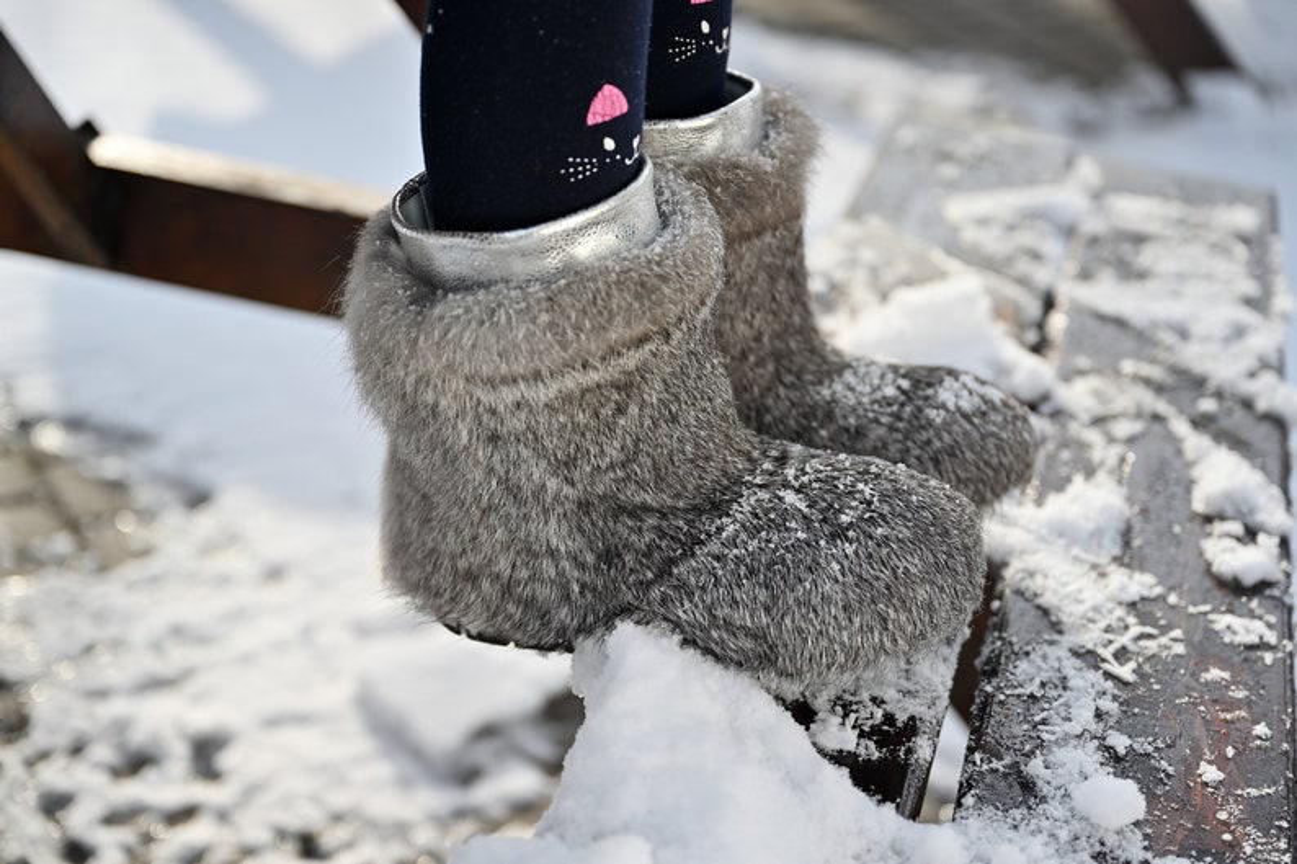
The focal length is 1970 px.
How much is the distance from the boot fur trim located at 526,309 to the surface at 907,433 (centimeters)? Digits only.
20.3
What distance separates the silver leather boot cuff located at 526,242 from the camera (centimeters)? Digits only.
65.7
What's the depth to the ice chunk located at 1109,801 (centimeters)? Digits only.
68.1
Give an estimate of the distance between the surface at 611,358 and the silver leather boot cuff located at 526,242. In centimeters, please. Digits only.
4.8
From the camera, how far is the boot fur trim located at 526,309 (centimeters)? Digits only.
65.1
